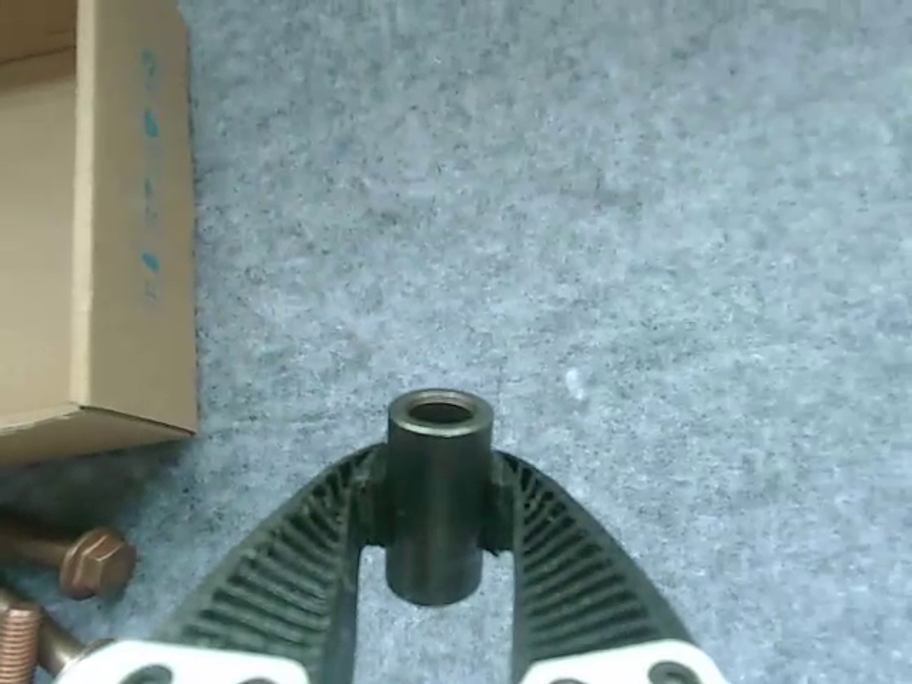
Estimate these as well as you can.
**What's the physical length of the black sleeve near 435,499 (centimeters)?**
About 3.9 cm

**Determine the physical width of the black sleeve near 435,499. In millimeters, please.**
About 18 mm

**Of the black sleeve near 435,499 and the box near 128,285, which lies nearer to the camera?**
The black sleeve

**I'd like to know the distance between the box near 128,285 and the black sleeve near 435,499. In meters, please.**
About 0.111 m

